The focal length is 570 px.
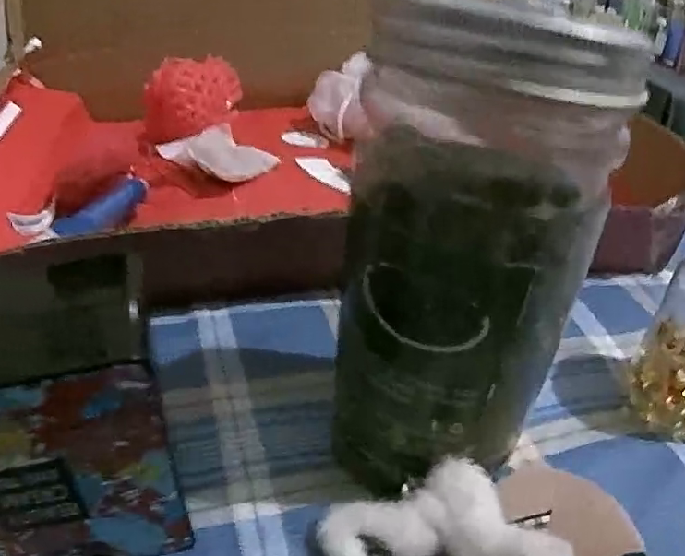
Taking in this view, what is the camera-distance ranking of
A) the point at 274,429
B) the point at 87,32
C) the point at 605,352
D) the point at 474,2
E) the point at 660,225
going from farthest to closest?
the point at 87,32, the point at 660,225, the point at 605,352, the point at 274,429, the point at 474,2

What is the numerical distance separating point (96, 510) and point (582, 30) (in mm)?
136

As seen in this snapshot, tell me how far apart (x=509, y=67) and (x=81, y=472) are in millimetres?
111

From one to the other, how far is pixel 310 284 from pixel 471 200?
0.127m

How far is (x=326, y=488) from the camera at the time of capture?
15.0cm

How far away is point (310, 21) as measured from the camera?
406 millimetres

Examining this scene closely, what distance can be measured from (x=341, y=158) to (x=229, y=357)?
196mm

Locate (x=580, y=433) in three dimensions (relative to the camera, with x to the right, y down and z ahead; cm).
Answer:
(8.1, 5.1, 17.5)

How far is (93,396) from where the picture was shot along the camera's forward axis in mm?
96

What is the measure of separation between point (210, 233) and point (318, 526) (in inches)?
4.12

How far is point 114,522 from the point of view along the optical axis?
11.5 centimetres

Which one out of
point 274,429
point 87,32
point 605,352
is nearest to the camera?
point 274,429

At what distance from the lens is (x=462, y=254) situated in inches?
4.19

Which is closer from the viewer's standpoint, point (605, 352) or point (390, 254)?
point (390, 254)

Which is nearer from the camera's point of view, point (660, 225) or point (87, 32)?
point (660, 225)

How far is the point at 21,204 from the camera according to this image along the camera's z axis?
25.0 centimetres

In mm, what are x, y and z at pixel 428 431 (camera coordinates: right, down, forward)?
(21, 37, 131)

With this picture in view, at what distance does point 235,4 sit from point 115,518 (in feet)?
1.234

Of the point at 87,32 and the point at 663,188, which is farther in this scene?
the point at 87,32

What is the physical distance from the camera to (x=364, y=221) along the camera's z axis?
12.2 centimetres

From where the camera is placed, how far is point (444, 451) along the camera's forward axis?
13.5 cm

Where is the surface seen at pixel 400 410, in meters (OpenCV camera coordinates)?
(0.014, 0.031, 0.131)

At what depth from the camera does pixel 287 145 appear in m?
0.363
